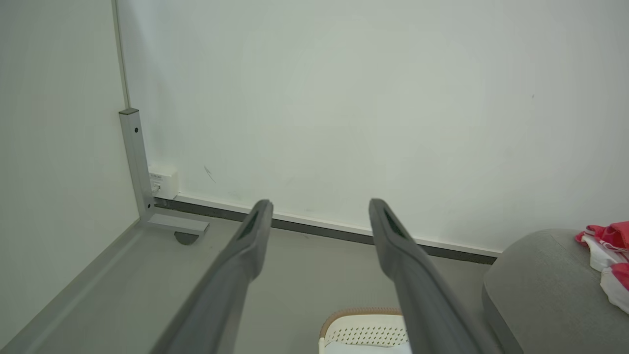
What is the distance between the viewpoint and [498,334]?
1.975 feet

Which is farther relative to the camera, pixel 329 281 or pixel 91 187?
pixel 329 281

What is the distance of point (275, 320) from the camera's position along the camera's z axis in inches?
23.04

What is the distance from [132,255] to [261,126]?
1.687 ft

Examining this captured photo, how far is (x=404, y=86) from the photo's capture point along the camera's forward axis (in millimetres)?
630

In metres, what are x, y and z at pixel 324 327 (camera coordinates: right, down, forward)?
(0.017, 0.256, 0.438)

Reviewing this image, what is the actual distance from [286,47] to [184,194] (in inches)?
22.76

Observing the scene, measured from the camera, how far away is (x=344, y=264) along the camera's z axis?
2.571 ft

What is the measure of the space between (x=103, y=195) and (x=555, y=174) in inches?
49.54

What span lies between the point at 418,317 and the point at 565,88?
0.898m

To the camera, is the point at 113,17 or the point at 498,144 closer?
the point at 113,17

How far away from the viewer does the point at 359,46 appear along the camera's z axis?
0.590m

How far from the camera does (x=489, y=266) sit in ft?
2.972

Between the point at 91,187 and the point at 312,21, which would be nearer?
the point at 91,187

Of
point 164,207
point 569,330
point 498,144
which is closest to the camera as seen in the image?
point 569,330

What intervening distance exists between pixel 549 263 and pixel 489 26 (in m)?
0.571

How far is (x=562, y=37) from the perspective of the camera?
1.804ft

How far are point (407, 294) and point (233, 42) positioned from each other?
2.305 feet

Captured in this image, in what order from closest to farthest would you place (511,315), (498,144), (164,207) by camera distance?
1. (511,315)
2. (498,144)
3. (164,207)

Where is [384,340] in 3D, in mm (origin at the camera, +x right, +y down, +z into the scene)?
(155, 339, 526)

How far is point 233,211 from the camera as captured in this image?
2.738 ft

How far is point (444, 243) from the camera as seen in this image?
868 millimetres

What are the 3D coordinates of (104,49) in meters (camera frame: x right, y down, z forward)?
(-0.422, -0.281, 0.455)
